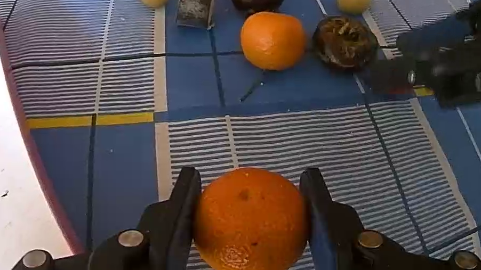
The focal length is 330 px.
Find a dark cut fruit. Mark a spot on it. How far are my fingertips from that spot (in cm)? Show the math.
Where the fingertips would meet: pixel (247, 175), depth ≈ 13.1 cm
Dark cut fruit: pixel (344, 44), depth ≈ 21.1 cm
Forward = object depth − fingertip depth = 21.1 − 13.1 = 8.0 cm
Right of the fingertips ≈ 6.4 cm
Down from the fingertips ≈ -6.6 cm
Distance = √(forward² + right² + down²) = √(8.0² + 6.4² + (-6.6)²) = 12.2 cm
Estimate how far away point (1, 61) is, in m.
0.157
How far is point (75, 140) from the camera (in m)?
0.167
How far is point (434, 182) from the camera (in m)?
0.175
